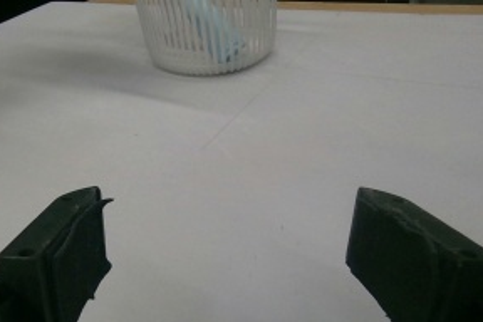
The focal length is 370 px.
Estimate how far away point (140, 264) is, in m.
0.178
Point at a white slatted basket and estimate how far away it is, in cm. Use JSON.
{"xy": [207, 32], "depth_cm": 29.2}
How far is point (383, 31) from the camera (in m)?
0.344
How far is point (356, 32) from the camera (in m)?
0.349
